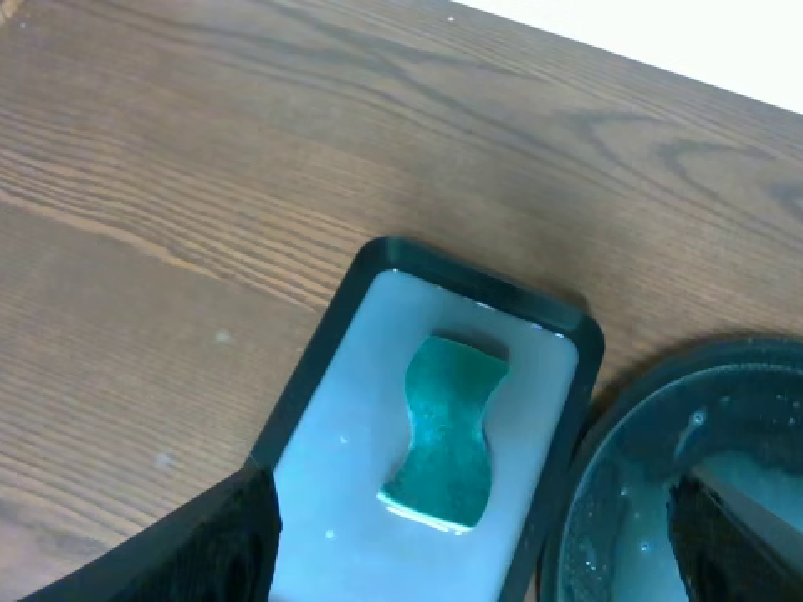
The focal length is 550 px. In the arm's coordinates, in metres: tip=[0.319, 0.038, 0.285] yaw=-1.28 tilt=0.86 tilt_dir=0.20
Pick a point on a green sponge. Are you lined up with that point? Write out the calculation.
Green sponge: at (435, 492)
Spot straight below the gripper: (428, 517)
Gap right in the image ≈ 0.004 m
Gap up in the image ≈ 0.016 m
Image right, in the arm's axes = (cos(yaw), sin(yaw)) = (cos(-1.28), sin(-1.28)) = (0.287, -0.958)
Image up, in the arm's axes = (-sin(yaw), cos(yaw)) = (0.958, 0.287)
Move = gap right × image right + gap up × image up = 0.004 × (0.287, -0.958) + 0.016 × (0.958, 0.287) = (0.016, 0.001) m
New position = tip + move = (0.319, 0.038) + (0.016, 0.001) = (0.335, 0.039) m
Length of the move = √(0.016² + 0.001²) = 0.016 m
Lined up (within 0.02 m)? 0.016 < 0.02, so yes
